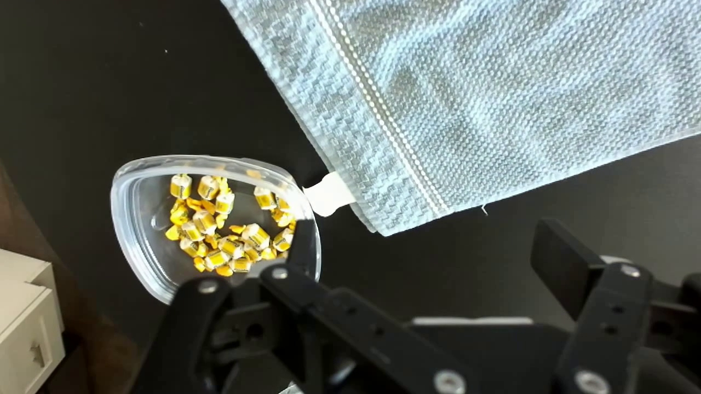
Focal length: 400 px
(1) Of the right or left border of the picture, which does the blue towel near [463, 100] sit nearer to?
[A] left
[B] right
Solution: [B] right
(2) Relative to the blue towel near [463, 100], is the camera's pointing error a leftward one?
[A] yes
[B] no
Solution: [A] yes
